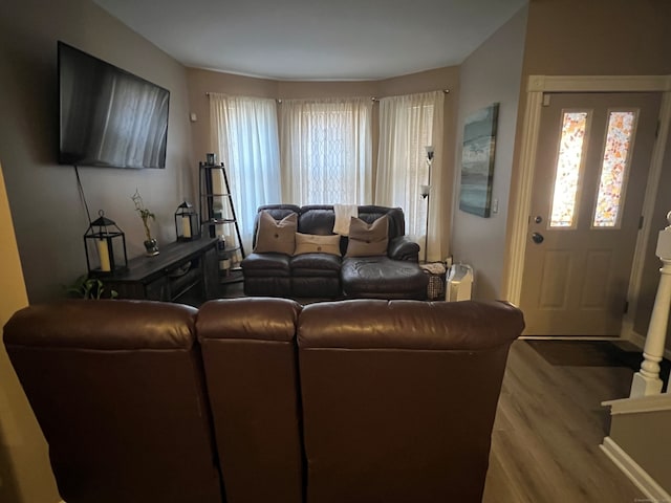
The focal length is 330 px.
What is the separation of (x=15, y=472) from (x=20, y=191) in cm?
141

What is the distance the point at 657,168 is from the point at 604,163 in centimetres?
37

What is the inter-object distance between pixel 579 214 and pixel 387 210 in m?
2.03

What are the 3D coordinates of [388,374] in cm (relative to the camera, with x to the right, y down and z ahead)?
(17, 39, 103)

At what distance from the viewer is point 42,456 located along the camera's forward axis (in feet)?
4.22

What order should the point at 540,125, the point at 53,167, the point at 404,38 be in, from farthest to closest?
the point at 404,38, the point at 540,125, the point at 53,167

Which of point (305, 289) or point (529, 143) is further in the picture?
point (305, 289)

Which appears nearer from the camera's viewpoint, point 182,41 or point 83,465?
point 83,465

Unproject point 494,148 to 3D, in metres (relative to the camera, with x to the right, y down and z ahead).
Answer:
(1.43, -0.93, 2.97)

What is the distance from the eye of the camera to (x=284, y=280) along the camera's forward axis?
3.65m

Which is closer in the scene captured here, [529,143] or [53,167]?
[53,167]

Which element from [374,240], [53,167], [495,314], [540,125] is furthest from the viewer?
[374,240]

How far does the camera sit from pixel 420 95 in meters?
4.12

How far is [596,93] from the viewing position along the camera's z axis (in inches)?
98.9

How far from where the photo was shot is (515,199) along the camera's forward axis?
8.87 ft

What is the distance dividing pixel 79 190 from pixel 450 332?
2.54m

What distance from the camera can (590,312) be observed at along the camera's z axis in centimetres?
282

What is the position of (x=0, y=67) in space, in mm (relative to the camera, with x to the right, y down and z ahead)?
(-1746, -959, 1715)

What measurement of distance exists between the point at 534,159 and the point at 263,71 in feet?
10.8

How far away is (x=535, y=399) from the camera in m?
2.10

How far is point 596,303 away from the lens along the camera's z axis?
2.81 metres

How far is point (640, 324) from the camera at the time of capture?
8.96ft

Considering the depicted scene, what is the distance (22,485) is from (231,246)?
330 centimetres
